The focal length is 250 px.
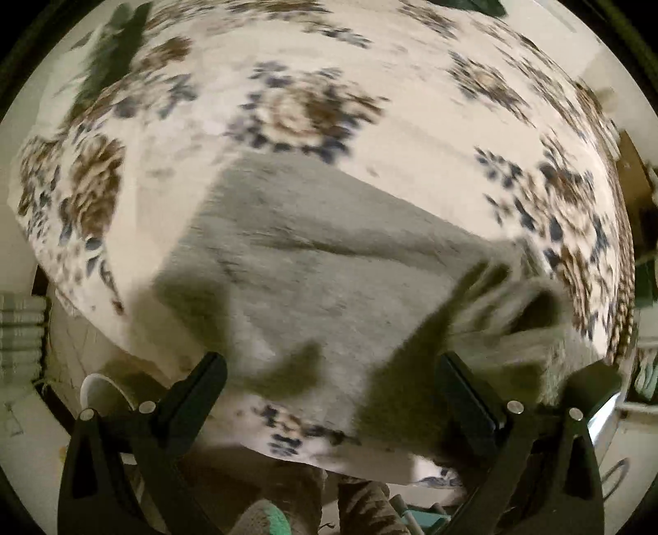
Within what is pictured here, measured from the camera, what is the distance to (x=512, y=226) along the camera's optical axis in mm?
237

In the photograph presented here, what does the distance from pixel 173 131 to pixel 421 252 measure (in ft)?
0.92

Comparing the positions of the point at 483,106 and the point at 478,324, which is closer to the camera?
the point at 478,324

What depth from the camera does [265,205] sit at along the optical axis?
192mm

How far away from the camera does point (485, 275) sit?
0.641 feet

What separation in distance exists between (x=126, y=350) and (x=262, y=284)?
0.16 meters

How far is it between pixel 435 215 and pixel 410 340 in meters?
0.12

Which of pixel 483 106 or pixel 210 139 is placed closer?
pixel 210 139

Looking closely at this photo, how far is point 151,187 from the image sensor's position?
7.49 inches

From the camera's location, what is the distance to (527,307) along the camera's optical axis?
16.5 centimetres

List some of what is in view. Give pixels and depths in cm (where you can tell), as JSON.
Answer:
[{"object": "fluffy grey pants", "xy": [313, 268], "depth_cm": 19.1}, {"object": "floral bedspread", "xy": [370, 99], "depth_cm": 24.3}, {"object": "white cup", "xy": [99, 395]}]

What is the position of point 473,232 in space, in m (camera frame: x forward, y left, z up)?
(0.227, -0.146, 0.047)

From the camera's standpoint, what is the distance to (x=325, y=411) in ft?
0.60

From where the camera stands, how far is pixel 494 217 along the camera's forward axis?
23.5cm

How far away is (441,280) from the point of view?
20.0cm

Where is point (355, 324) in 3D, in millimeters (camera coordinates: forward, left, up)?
(191, -18, -36)

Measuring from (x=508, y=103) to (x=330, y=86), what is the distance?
33.1cm
